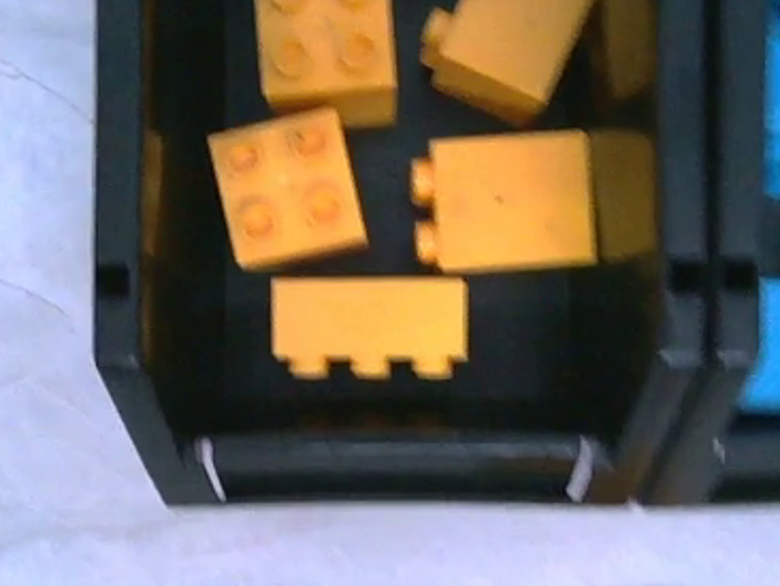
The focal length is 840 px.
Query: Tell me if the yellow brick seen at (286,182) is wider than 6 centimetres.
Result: Nope.
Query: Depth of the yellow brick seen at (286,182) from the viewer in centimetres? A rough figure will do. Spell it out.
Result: Twenty centimetres.
